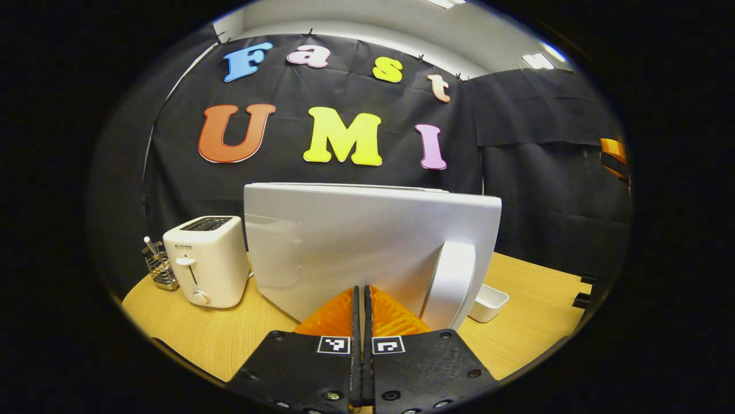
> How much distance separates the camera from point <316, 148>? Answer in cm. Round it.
About 72cm from the camera.
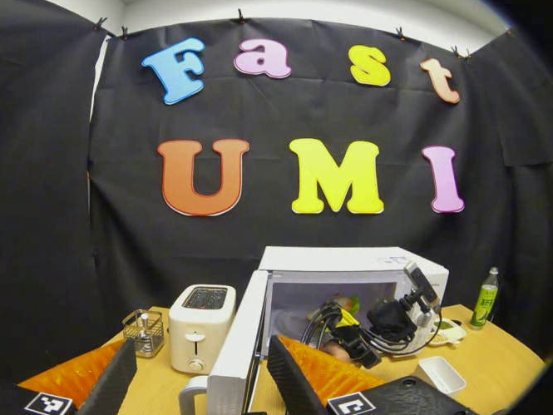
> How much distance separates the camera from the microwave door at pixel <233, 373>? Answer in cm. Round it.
About 17cm from the camera.
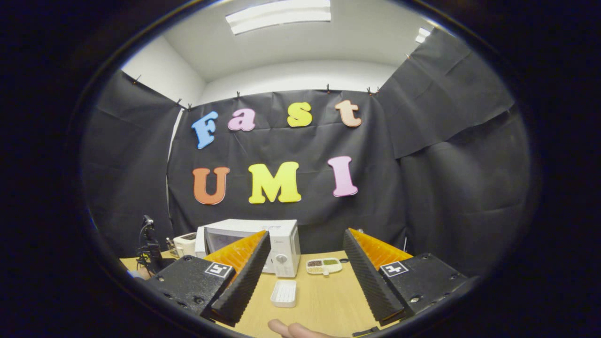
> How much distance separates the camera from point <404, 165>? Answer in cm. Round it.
About 82cm from the camera.
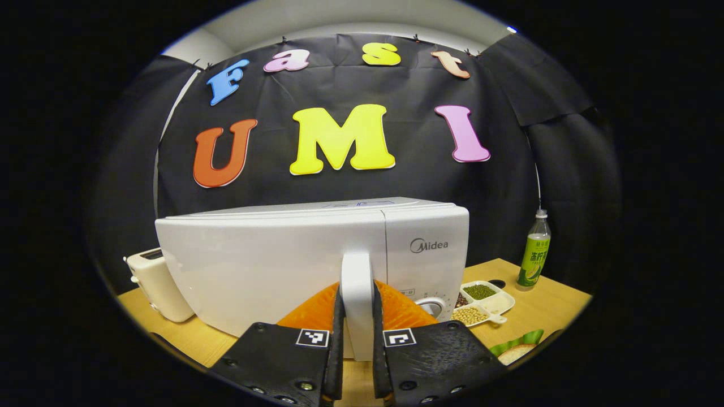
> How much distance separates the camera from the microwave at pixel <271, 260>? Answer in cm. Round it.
About 13cm from the camera.
